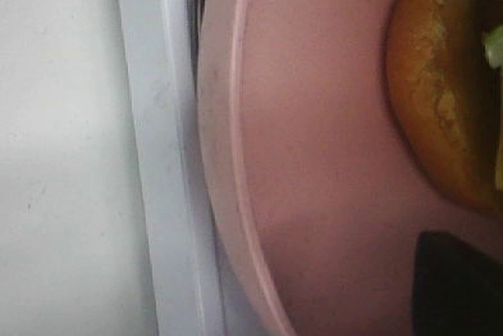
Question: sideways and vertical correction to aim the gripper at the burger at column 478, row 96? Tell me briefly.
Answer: 0.08m to the right and 0.01m up.

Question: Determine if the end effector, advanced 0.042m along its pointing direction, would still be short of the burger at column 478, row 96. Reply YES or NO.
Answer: YES

